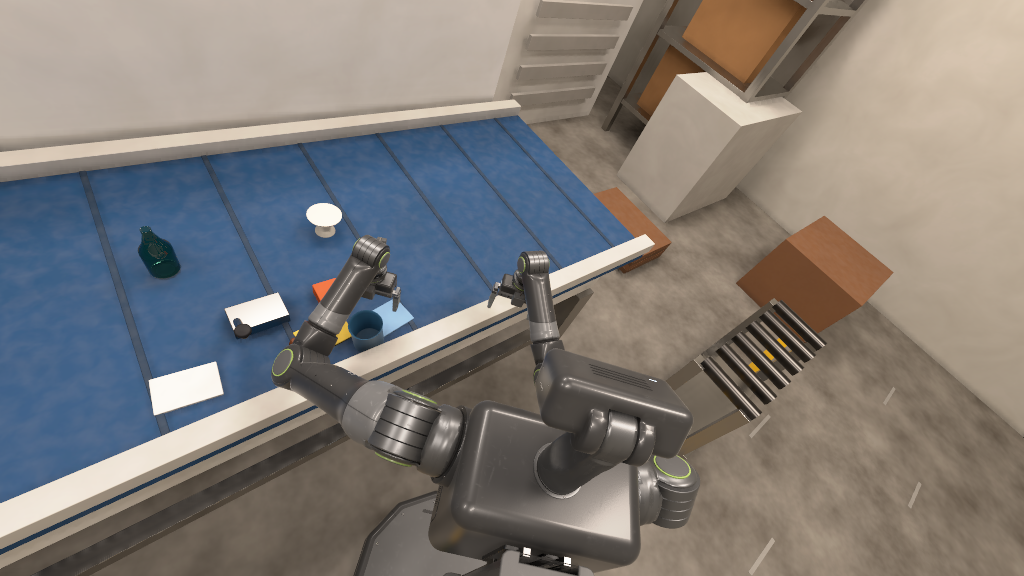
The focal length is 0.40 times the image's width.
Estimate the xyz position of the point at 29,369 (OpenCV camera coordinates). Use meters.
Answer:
(-1.035, 0.175, 0.923)

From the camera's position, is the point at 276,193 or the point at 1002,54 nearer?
the point at 276,193

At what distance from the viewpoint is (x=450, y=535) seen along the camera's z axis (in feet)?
2.105

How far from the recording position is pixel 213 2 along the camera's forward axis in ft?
3.950

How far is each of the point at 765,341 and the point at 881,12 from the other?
277.3 centimetres

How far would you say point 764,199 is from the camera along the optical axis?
4056 millimetres

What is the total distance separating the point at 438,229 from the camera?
152.4cm

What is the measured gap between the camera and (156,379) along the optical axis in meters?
0.976

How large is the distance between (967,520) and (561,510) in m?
3.451

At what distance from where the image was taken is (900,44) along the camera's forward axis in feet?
9.962

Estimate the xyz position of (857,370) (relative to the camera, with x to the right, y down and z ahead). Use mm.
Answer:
(2483, 593, 3093)

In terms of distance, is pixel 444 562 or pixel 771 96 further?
pixel 771 96

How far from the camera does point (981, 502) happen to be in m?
2.681

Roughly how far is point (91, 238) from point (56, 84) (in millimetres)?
423

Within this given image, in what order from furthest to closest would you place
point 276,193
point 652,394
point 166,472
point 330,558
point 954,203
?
point 954,203 → point 330,558 → point 276,193 → point 166,472 → point 652,394

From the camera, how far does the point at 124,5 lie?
1105 millimetres

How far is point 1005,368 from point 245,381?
4.769 m

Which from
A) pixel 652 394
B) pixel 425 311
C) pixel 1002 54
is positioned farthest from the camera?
pixel 1002 54

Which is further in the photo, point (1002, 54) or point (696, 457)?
point (1002, 54)

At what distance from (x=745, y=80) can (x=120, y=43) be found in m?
3.530

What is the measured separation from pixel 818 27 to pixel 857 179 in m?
1.227

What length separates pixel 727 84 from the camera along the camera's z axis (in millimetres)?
3157

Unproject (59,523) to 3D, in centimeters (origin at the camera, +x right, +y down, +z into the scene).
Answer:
(-85.9, 44.7, 81.7)
